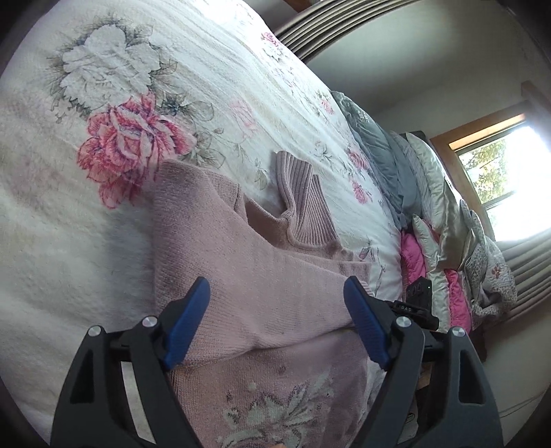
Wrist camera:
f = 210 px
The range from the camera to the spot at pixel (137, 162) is 15.1 centimetres.
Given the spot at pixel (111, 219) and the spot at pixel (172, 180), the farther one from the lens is the spot at pixel (172, 180).
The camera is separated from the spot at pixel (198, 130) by 21.2 centimetres.
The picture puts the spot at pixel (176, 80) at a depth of 19.4 centimetres.
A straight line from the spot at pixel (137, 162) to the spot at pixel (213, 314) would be 14.8 centimetres long.
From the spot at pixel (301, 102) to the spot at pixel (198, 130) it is 46.3 centimetres.
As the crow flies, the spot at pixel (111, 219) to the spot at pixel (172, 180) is 6.3 centimetres.
